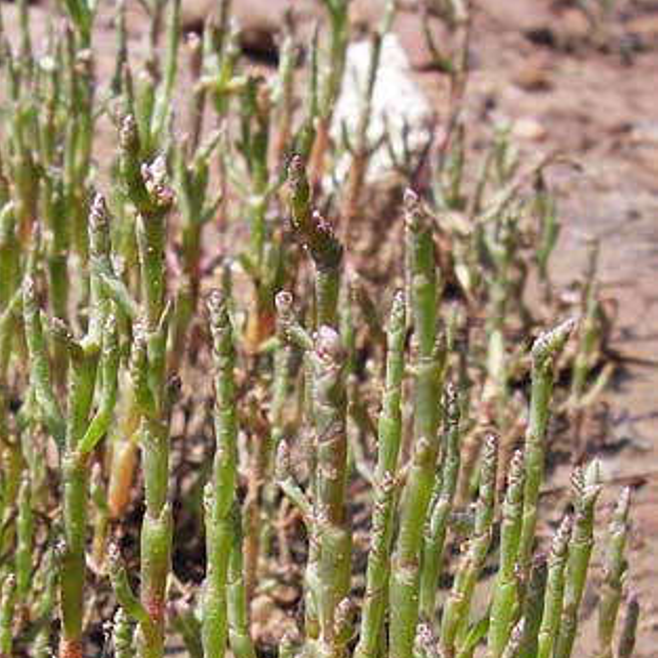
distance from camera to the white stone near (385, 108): 35 inches.
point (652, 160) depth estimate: 40 inches.
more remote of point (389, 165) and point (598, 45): Point (598, 45).
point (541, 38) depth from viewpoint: 44 inches.
